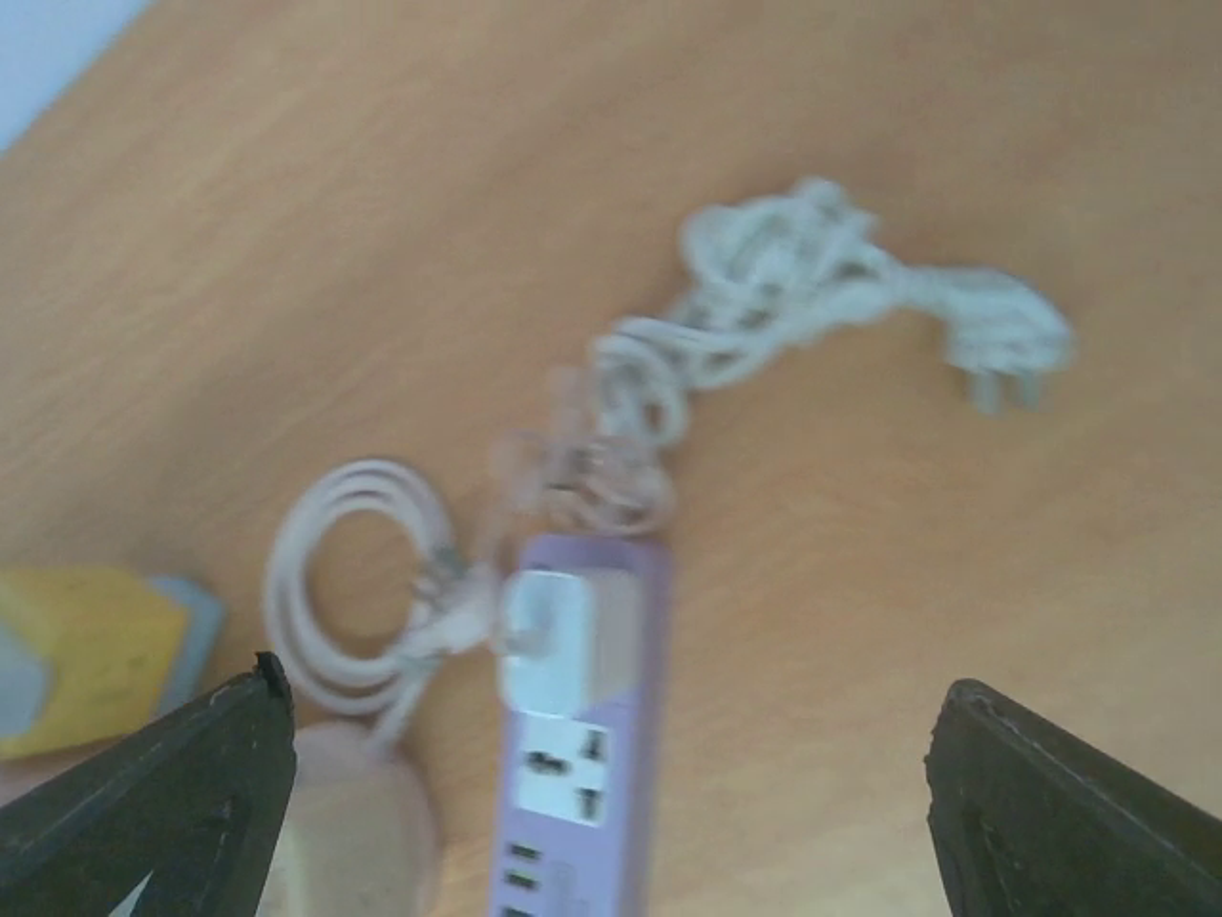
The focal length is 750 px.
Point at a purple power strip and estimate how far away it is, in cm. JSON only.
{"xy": [558, 868], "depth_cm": 25.5}
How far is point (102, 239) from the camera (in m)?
0.449
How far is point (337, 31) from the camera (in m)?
0.393
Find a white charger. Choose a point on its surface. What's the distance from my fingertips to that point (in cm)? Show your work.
Where the fingertips would meet: at (610, 719), depth ≈ 9.5 cm
White charger: at (575, 621), depth ≈ 21.8 cm
Forward = object depth - fingertip depth = 21.8 - 9.5 = 12.3 cm
Right of the fingertips ≈ -0.9 cm
Down from the fingertips ≈ 1.5 cm
Distance = √(forward² + right² + down²) = √(12.3² + (-0.9)² + 1.5²) = 12.4 cm
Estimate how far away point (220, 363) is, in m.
0.395
